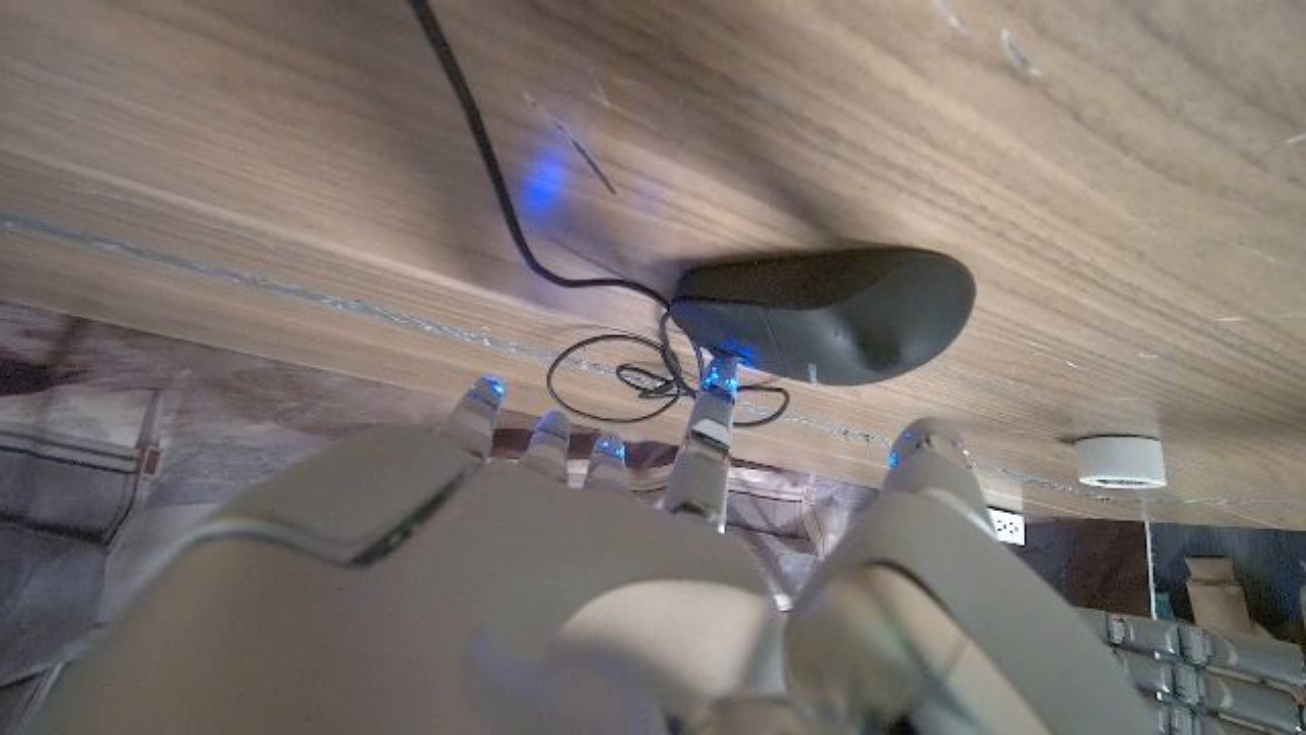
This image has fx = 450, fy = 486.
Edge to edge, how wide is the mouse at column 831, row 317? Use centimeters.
4.5 centimeters
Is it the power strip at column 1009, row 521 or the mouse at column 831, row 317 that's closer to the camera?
The mouse
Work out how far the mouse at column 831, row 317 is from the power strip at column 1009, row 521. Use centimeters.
83.7 centimeters
